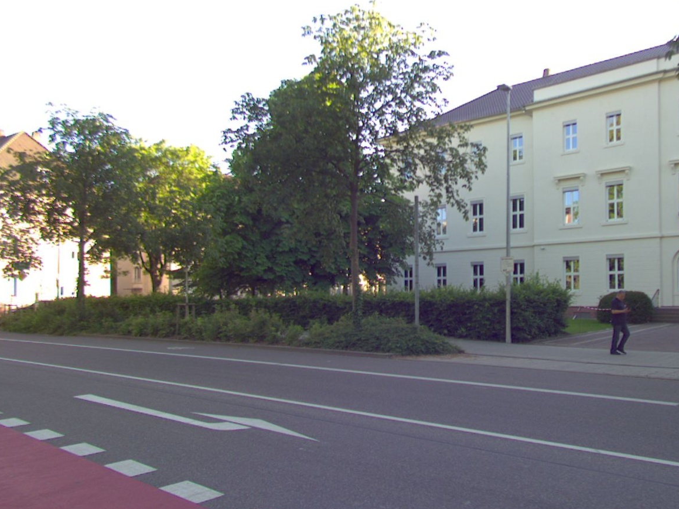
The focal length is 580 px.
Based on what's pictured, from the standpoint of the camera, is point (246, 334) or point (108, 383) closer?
point (108, 383)

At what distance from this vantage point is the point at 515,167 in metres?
37.1

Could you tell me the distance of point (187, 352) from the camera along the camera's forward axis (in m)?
17.8

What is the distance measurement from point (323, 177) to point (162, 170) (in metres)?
34.2

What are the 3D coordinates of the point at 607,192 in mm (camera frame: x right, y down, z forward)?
(15415, -3454, 32521)

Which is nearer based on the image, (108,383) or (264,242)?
(108,383)

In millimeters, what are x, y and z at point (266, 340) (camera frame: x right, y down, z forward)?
(-2298, 2693, 18986)

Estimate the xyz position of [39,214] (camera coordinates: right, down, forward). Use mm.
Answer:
(-14296, -1831, 29636)

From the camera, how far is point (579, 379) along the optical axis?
1048 centimetres

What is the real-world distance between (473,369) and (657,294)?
22507 millimetres

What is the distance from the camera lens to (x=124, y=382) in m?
10.6

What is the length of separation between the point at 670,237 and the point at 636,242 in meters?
1.72

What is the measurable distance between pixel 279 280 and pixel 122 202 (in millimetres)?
8105

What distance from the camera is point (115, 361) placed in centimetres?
1490

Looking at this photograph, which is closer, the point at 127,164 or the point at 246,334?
the point at 246,334

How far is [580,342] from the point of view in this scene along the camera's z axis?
19.6 meters

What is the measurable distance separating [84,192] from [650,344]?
25176mm

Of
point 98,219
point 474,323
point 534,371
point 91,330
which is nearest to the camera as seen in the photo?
point 534,371

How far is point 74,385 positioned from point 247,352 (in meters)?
7.80

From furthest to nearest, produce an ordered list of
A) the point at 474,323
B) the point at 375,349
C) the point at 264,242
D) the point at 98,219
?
the point at 264,242
the point at 98,219
the point at 474,323
the point at 375,349

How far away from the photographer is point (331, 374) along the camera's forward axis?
453 inches

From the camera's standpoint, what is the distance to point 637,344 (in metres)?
18.5

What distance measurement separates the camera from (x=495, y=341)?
19848mm
